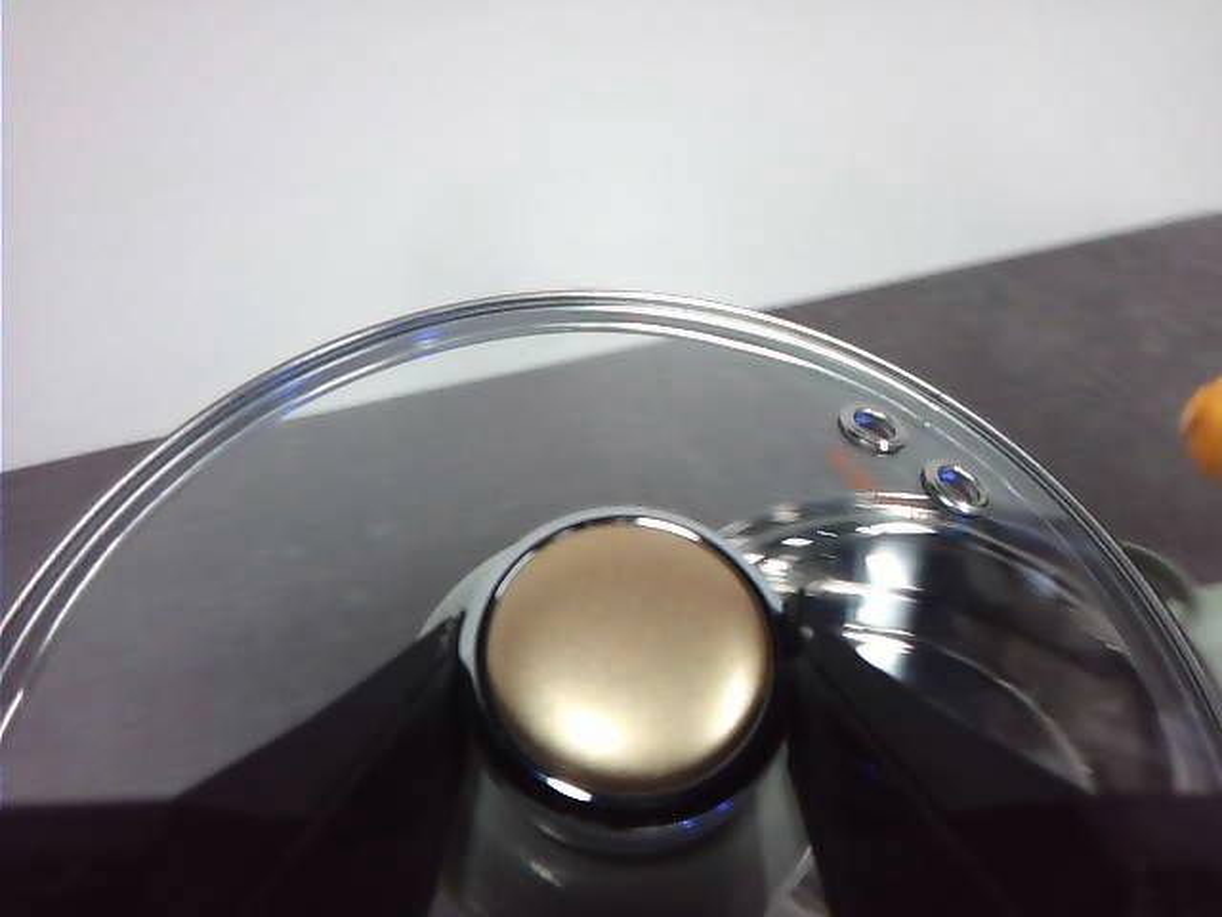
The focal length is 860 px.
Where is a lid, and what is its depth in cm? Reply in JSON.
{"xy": [548, 602], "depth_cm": 10.5}
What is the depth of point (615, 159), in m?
0.711
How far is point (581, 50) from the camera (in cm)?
66.1
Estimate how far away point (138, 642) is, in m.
0.162
